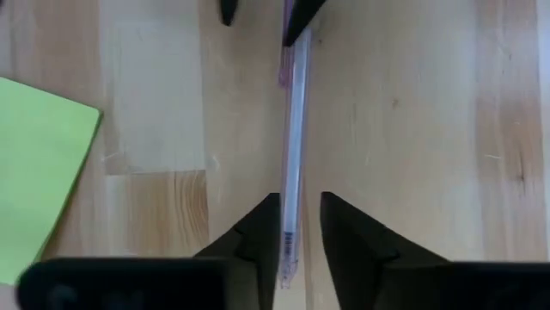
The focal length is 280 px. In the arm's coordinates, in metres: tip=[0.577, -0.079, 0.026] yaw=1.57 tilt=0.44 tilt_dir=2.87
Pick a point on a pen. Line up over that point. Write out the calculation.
Pen: pixel (292, 146)
Spot straight below the gripper: (298, 204)
Gap right in the picture: about -0.003 m
Gap up in the picture: about 0.024 m
Picture right, in the arm's axes = (cos(yaw), sin(yaw)) = (cos(1.57), sin(1.57)) = (0.001, 1.000)
Picture up, in the arm's axes = (-sin(yaw), cos(yaw)) = (-1.000, 0.001)
Move = gap right * picture right + gap up * picture up = -0.003 * (0.001, 1.000) + 0.024 * (-1.000, 0.001) = (-0.024, -0.003) m
Goal = tip + move = (0.577, -0.079) + (-0.024, -0.003) = (0.553, -0.082) m
Length of the move = sqrt((-0.024)^2 + (-0.003)^2) = 0.024 m
Already lined up (within 0.02 m)? 0.024 >= 0.02, so no
